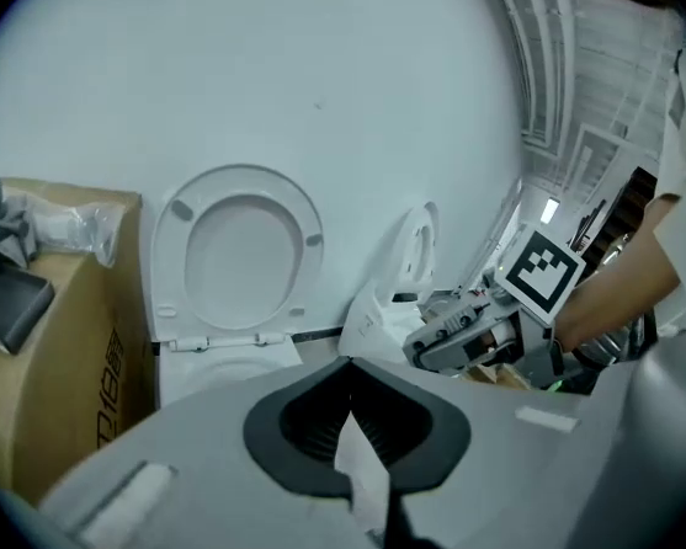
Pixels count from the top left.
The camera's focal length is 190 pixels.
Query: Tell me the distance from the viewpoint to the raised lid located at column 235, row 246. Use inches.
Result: Approximately 13.3 in
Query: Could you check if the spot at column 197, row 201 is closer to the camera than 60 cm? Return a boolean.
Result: True
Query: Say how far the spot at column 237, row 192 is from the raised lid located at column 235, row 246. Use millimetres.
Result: Approximately 108 mm
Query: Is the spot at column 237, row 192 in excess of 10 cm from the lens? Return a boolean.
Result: True
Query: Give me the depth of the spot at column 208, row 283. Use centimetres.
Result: Approximately 33.3 cm
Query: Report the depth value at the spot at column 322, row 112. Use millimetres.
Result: Approximately 446 mm
